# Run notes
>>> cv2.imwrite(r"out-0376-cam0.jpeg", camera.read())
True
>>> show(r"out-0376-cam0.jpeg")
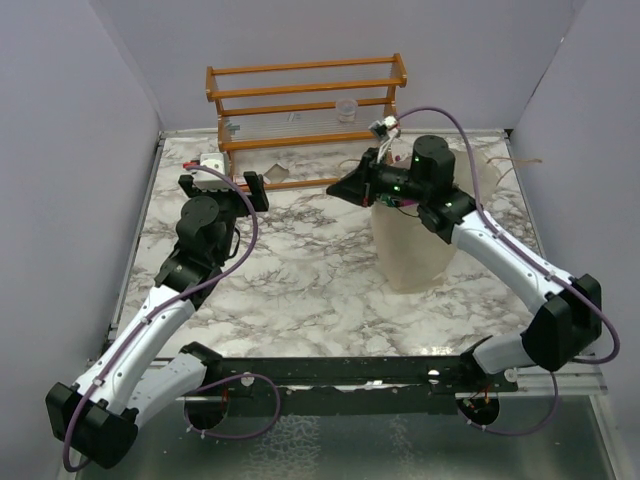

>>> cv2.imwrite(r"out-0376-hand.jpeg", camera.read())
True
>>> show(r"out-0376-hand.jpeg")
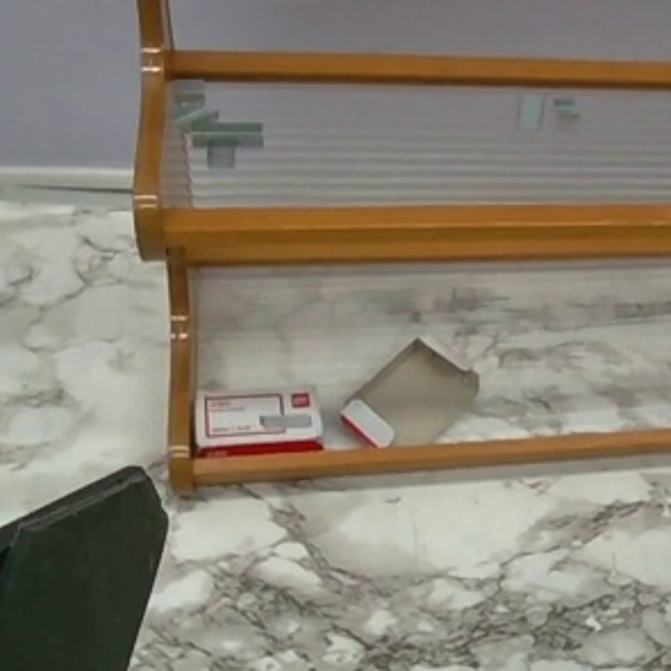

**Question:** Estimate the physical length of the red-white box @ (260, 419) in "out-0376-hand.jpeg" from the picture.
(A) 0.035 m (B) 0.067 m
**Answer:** (B)

